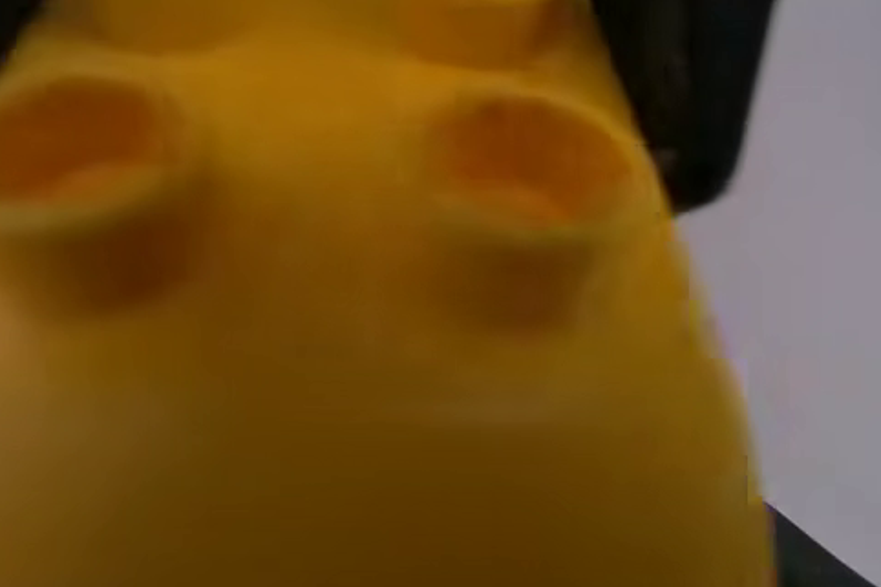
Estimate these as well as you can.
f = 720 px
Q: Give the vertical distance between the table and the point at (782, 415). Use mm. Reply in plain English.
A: Its height is 0 millimetres.
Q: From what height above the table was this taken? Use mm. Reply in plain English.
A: It's 103 millimetres up.
